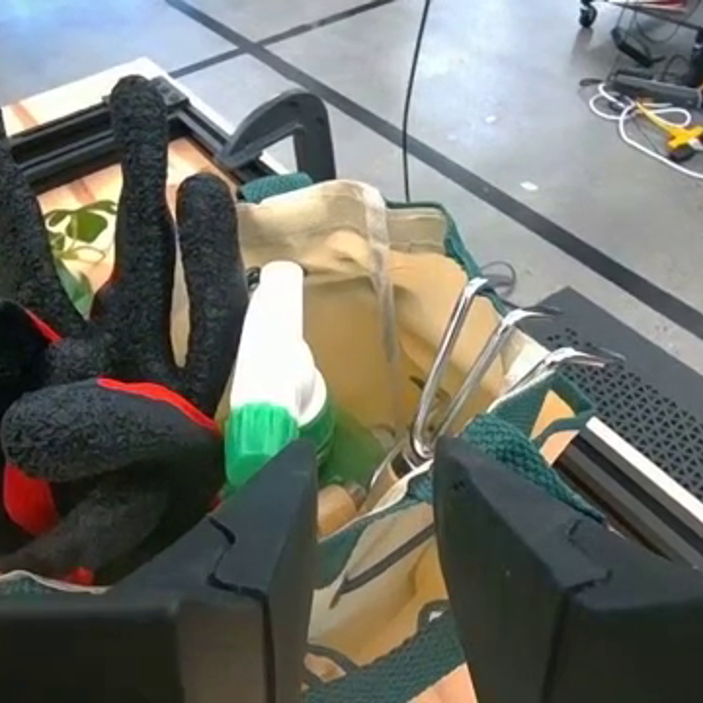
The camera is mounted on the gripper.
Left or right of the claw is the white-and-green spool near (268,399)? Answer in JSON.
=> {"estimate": "left"}
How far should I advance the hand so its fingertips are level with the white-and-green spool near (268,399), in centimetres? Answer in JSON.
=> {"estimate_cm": 2.8}
